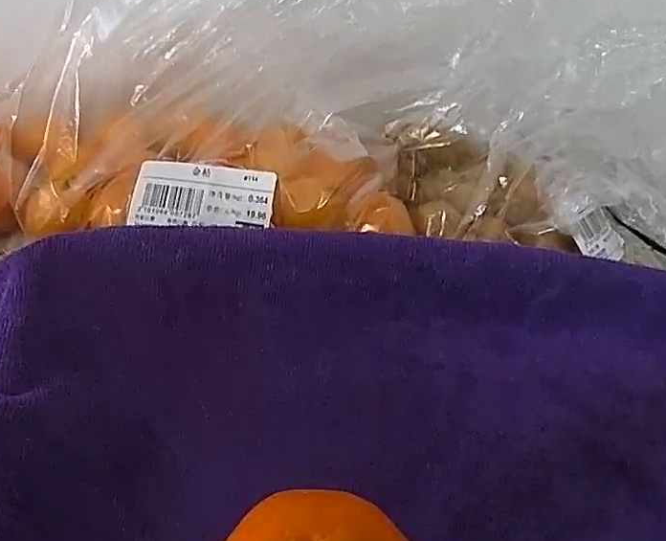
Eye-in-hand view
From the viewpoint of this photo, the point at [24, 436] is thirteen centimetres away.
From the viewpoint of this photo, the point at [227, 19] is twenty-four centimetres away.
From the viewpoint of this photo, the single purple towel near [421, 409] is nineteen centimetres away.
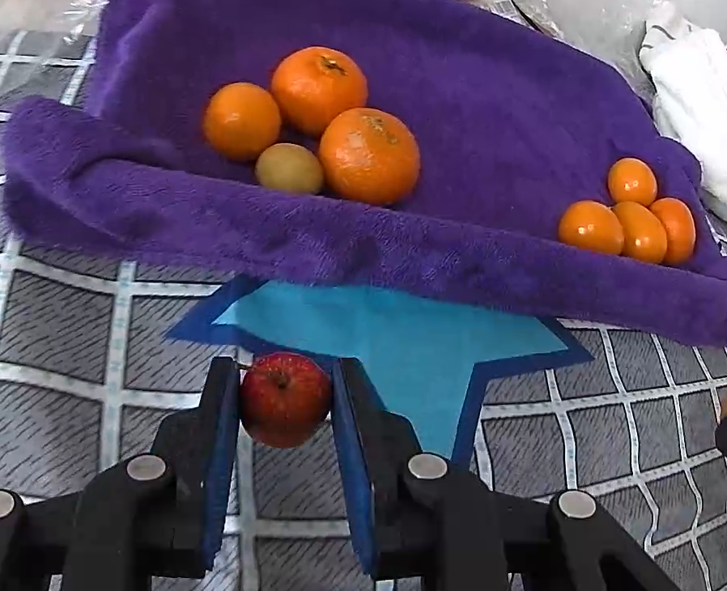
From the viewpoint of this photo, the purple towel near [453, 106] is twenty-seven centimetres away.
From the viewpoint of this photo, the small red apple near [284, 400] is eleven centimetres away.
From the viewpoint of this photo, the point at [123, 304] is fifteen centimetres away.
